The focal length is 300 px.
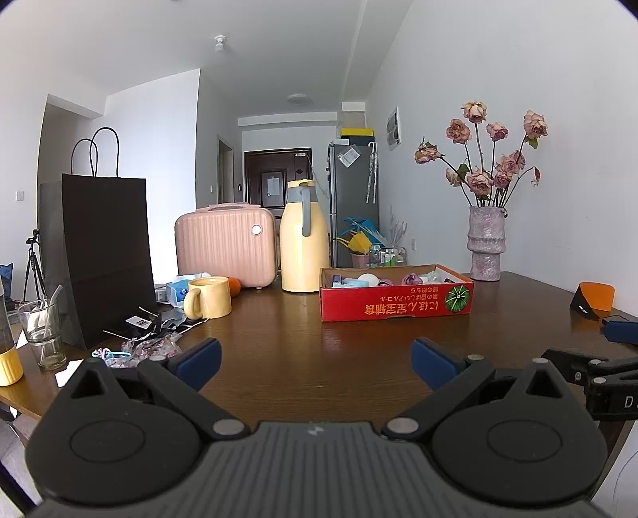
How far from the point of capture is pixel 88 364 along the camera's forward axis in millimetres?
72

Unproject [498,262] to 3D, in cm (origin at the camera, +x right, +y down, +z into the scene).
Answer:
(59.2, -1.6, 84.9)

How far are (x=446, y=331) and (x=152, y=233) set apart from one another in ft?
10.39

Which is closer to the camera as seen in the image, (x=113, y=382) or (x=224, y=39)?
(x=113, y=382)

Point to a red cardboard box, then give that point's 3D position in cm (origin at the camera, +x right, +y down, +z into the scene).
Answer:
[397,301], at (15.7, 6.8, 57.4)

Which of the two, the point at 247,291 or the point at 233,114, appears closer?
the point at 247,291

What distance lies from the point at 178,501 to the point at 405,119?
8.444 feet

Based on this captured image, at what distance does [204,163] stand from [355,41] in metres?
2.09

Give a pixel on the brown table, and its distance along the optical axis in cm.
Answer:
[303,331], 54.4 cm

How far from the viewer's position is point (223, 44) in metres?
2.19

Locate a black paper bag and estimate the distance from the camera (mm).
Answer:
(100, 255), 468 mm

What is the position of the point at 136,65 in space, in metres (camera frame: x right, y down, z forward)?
(-1.929, -2.139, 2.179)

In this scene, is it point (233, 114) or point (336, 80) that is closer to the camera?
point (336, 80)

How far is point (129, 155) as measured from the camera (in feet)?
8.96

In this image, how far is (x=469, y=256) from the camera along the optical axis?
1377 mm

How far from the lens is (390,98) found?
2521mm

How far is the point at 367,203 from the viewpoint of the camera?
11.202 ft

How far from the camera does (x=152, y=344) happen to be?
0.44m

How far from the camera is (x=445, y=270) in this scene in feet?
2.37

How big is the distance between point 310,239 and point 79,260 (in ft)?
1.85

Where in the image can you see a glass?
[42,333]

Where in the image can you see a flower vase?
[485, 243]
